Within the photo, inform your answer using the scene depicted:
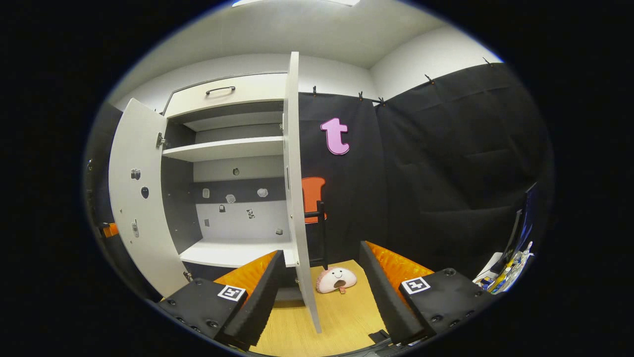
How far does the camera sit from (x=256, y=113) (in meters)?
0.235

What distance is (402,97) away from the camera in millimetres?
401

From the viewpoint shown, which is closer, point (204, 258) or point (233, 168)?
point (204, 258)

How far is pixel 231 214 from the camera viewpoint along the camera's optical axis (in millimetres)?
296

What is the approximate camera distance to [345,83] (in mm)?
721

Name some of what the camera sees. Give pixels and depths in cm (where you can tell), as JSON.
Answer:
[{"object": "wooden floor", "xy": [342, 317]}, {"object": "small pink plush toy", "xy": [336, 279], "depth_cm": 27.3}]

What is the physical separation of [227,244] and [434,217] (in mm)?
502

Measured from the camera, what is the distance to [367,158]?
456mm

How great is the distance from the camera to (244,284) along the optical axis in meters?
0.073

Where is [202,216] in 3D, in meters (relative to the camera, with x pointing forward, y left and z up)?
(0.275, 0.254, -0.086)

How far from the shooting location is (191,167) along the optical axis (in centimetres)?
26.3

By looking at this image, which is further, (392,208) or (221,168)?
(392,208)

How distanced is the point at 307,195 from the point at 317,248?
0.572 feet

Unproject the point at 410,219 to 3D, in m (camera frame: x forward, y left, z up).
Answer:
(0.400, -0.274, -0.124)

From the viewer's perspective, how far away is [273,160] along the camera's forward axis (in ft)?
1.052

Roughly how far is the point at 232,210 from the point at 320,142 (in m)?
0.295

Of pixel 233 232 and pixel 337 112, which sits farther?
pixel 337 112

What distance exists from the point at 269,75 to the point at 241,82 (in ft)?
0.157
